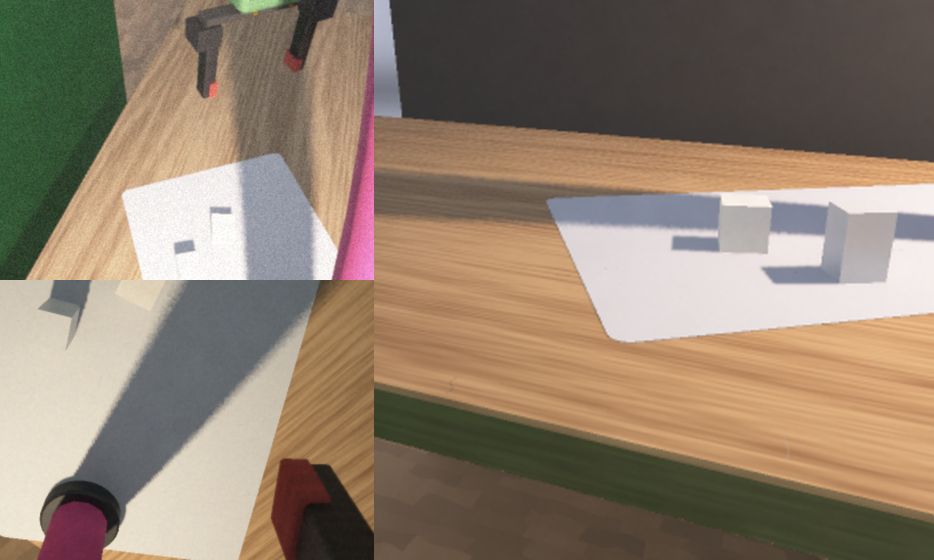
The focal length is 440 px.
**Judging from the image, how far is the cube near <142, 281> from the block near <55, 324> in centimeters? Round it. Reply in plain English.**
Straight-line distance, the cube near <142, 281> to the block near <55, 324>: 8 centimetres.

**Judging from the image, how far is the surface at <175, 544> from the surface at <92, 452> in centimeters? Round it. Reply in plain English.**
Straight-line distance, the surface at <175, 544> to the surface at <92, 452>: 16 centimetres.

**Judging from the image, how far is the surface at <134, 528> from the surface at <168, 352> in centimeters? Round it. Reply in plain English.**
Straight-line distance, the surface at <134, 528> to the surface at <168, 352>: 22 centimetres.

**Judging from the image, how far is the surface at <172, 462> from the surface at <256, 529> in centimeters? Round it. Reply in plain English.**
Straight-line distance, the surface at <172, 462> to the surface at <256, 529>: 14 centimetres.

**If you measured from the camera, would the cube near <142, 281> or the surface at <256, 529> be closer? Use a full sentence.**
Of the cube near <142, 281> and the surface at <256, 529>, the shallower in depth is the cube near <142, 281>.

